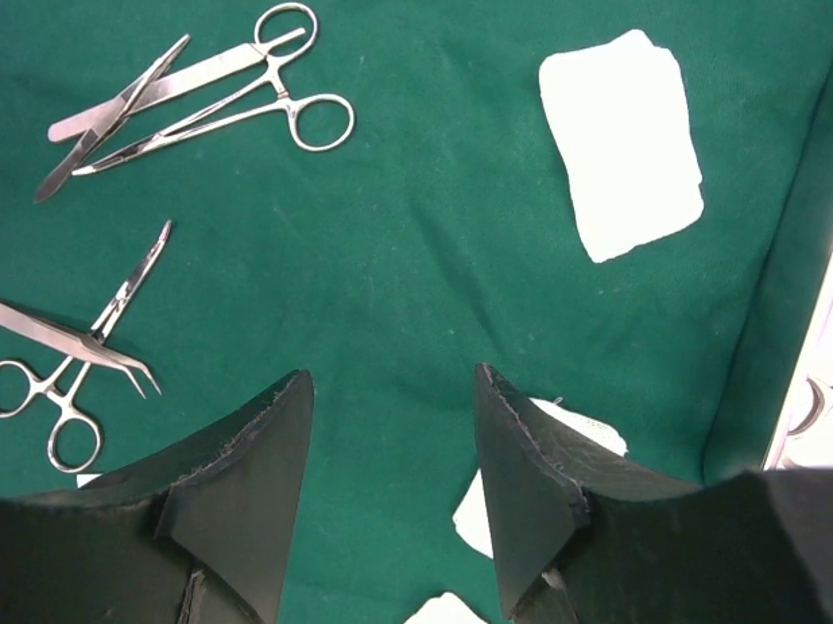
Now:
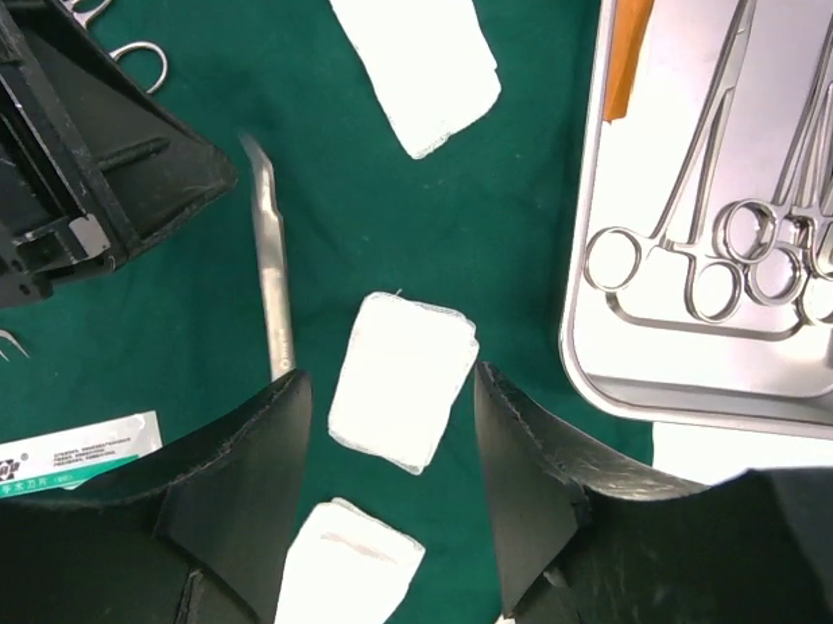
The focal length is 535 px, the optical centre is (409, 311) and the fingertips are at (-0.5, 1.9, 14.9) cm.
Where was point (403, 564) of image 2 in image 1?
out of view
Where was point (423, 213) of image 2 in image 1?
[594, 321]
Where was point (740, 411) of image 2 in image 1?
out of view
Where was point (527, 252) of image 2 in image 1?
[696, 379]
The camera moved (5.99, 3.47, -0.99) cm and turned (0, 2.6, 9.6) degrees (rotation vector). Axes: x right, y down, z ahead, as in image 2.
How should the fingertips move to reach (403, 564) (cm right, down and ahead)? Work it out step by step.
In image 1: out of view, so can't triangulate
Estimated depth ≈ 23.8 cm
Right of the camera = (x − centre x) × depth / focal length = (403 − 409) × 23.8 / 535 = -0.3 cm
Down from the camera = (y − centre y) × depth / focal length = (564 − 311) × 23.8 / 535 = 11.3 cm
Offset = (right, down, depth) − fingertips = (-0.3, 11.3, 23.8) − (-0.5, 1.9, 14.9) = (0.2, 9.4, 8.9) cm
Between the fingers? no
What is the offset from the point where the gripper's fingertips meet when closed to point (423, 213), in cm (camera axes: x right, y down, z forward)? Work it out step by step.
In image 1: (594, 321)
Lens distortion: small
With the camera's turn undone = (594, 321) rotated by (0, -2.6, -9.6) degrees = (566, 292)
Parallax in x = 566 − 423 = 143 px
Pixels from centre = 566 − 409 = 157 px
Depth = (focal length × move right − pixels from centre × move ahead) / parallax = (535 × 5.99 − 157 × (-0.99)) / 143 = (3204.65 − (-155.43)) / 143 = 3360.08 / 143 = 23.5 cm
Right of the camera = (x − centre x) × depth / focal length = (423 − 409) × 23.5 / 535 = 0.6 cm
Down from the camera = (y − centre y) × depth / focal length = (213 − 311) × 23.5 / 535 = -4.3 cm
Offset = (right, down, depth) − fingertips = (0.6, -4.3, 23.5) − (-0.5, 1.9, 14.9) = (1.1, -6.2, 8.6) cm
Between the fingers? no
